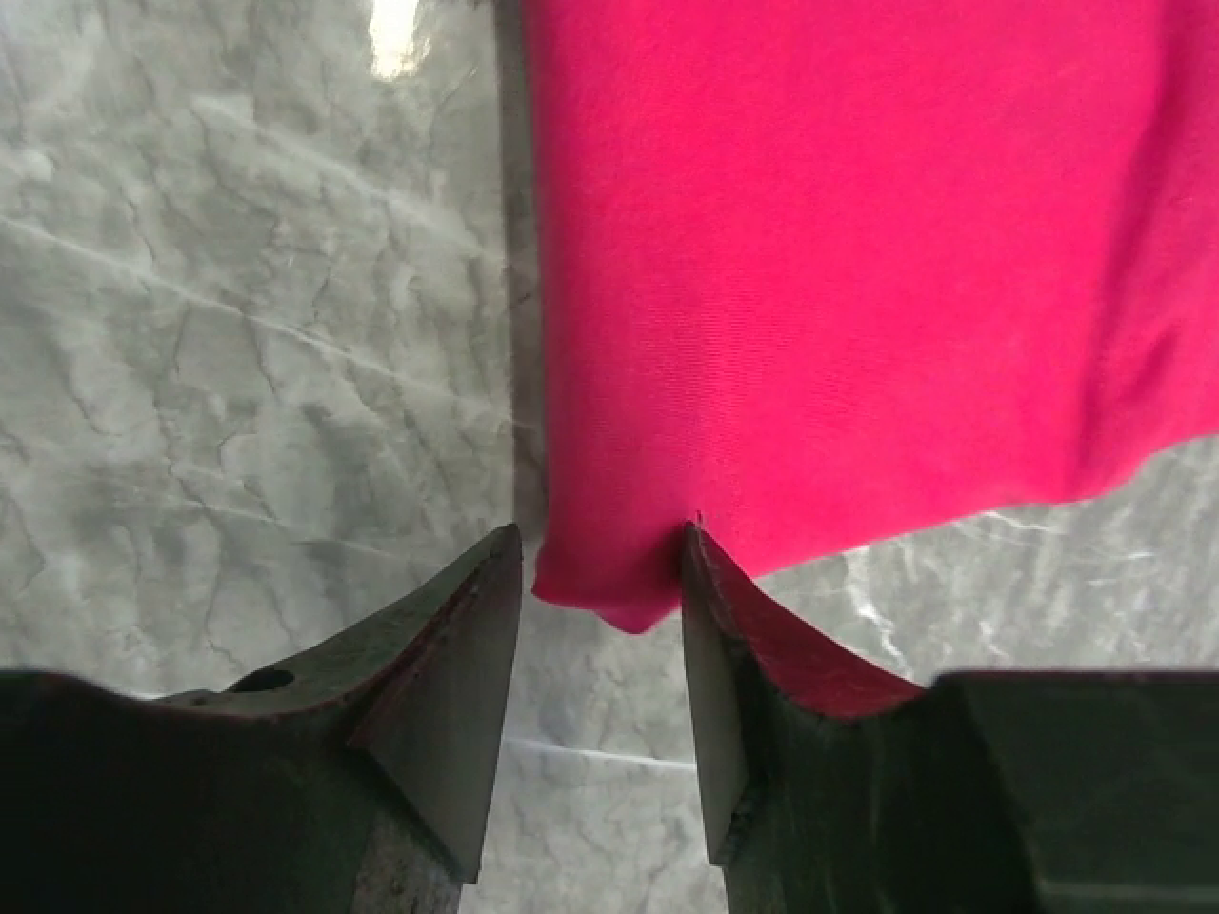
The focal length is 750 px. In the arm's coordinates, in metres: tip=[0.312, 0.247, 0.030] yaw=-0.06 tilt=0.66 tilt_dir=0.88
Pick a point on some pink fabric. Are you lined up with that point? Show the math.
Pink fabric: pixel (882, 256)
Where the gripper would land if it went straight down: (581, 527)
Error right in the image: about 0.072 m
Error up in the image: about 0.052 m
Image right, in the arm's axes = (cos(yaw), sin(yaw)) = (cos(-0.06), sin(-0.06)) = (0.998, -0.060)
Image up, in the arm's axes = (-sin(yaw), cos(yaw)) = (0.060, 0.998)
Move = error right * image right + error up * image up = 0.072 * (0.998, -0.060) + 0.052 * (0.060, 0.998) = (0.075, 0.048) m
Goal = tip + move = (0.312, 0.247) + (0.075, 0.048) = (0.387, 0.295) m
Distance to move = sqrt(0.075^2 + 0.048^2) = 0.089 m
Lined up (within 0.02 m)? 0.089 >= 0.02, so no
